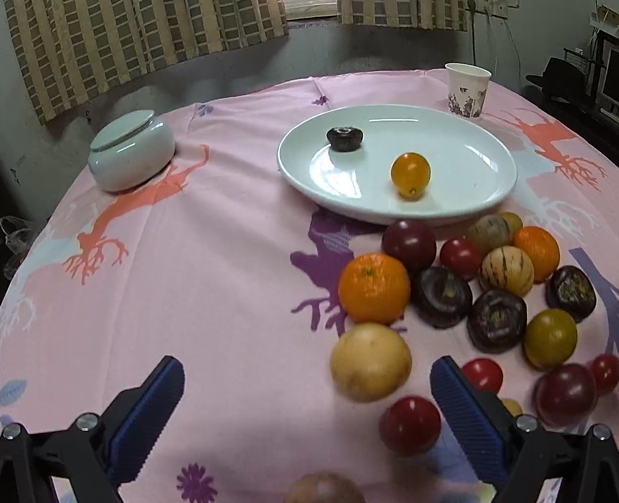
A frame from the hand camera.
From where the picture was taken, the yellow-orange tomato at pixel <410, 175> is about 260 mm away.
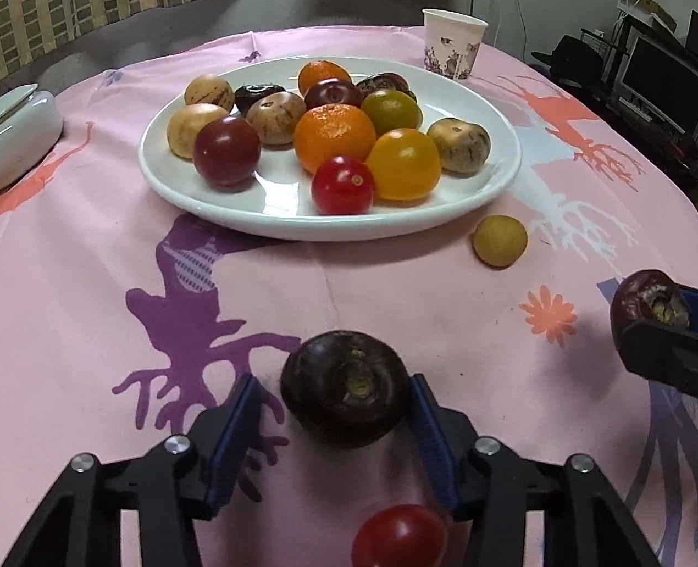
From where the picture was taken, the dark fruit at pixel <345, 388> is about 103 mm away.
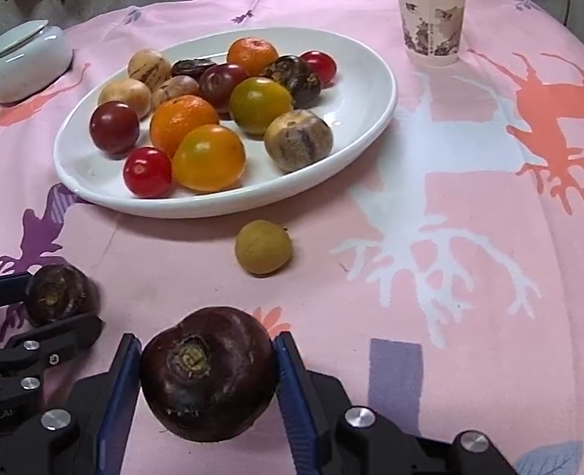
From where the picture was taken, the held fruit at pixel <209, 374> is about 100 mm away.
